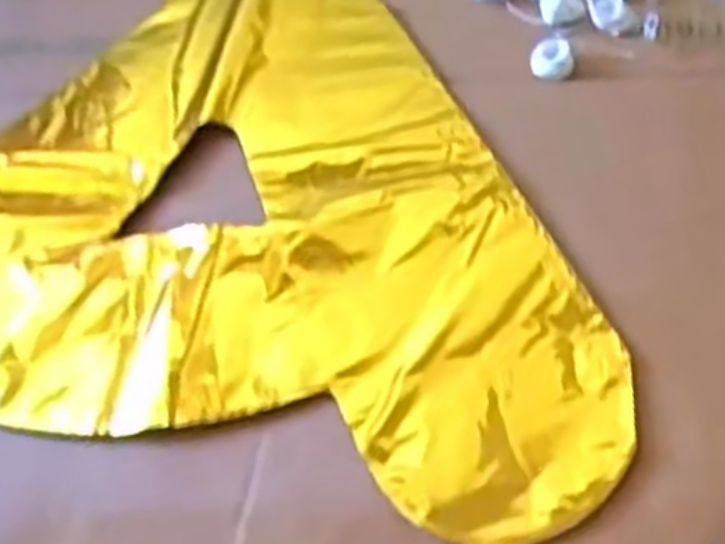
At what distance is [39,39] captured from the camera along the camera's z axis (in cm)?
63.3

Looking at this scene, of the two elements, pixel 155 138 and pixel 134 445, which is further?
pixel 155 138

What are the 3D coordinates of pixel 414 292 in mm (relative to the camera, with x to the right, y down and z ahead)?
(24, 8, 454)

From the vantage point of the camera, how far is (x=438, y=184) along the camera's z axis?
1.586ft

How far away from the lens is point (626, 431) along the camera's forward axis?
39.4 centimetres

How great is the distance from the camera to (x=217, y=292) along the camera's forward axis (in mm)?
478

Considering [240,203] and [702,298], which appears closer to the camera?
[702,298]

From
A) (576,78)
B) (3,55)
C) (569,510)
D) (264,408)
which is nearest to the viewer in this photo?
(569,510)

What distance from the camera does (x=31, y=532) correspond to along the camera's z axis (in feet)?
1.463

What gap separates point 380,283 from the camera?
46.1cm

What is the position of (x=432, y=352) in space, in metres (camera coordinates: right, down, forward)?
(0.030, 0.033, 0.437)

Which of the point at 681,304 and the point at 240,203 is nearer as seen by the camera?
the point at 681,304

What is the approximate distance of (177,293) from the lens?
484 millimetres

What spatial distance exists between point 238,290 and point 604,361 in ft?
0.542

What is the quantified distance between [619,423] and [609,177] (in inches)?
4.91

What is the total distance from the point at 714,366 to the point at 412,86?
21.5cm

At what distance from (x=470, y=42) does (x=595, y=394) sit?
0.712 ft

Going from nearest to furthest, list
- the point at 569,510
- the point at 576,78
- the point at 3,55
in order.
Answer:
the point at 569,510, the point at 576,78, the point at 3,55

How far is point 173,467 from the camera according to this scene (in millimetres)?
442

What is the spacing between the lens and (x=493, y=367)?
426 millimetres

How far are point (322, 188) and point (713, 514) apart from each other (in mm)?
233

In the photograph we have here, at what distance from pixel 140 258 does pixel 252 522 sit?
5.62 inches

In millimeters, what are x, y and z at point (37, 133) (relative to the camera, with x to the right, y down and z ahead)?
(-162, -73, 570)
